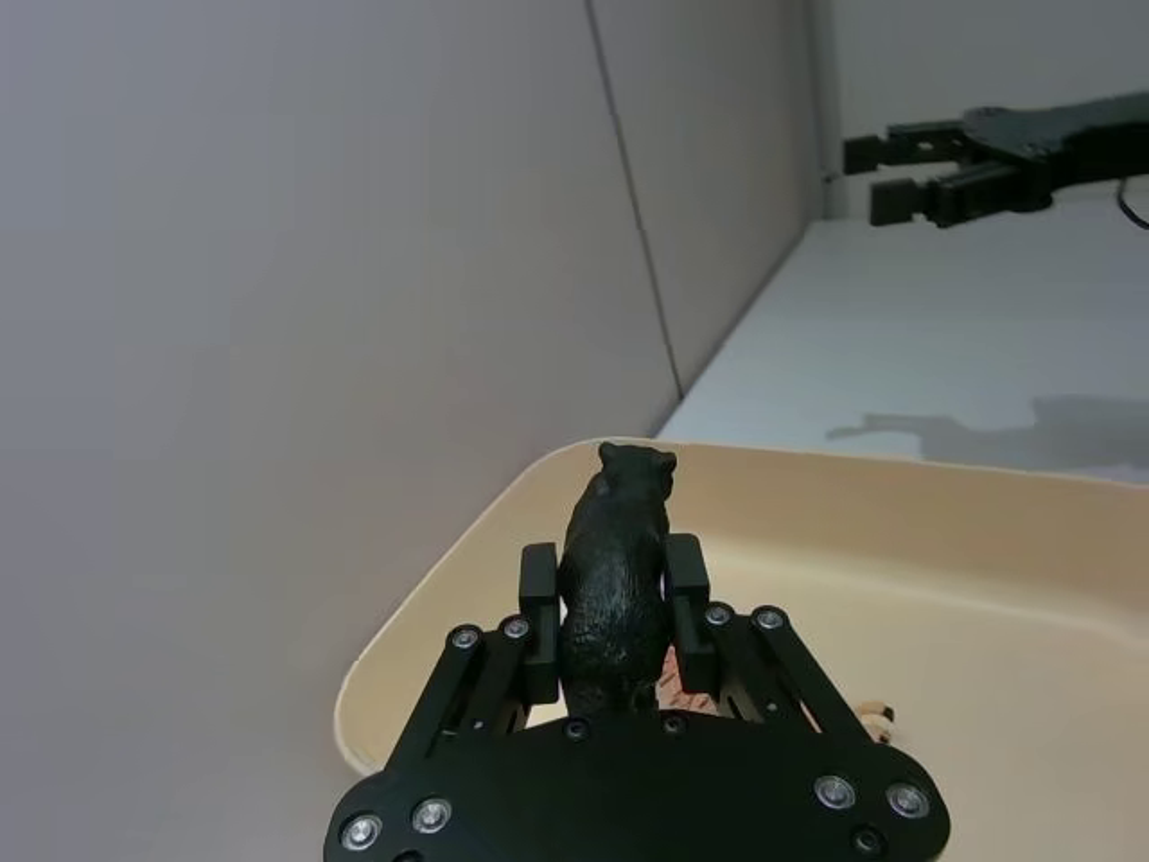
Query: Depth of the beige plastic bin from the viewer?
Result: 0.359 m
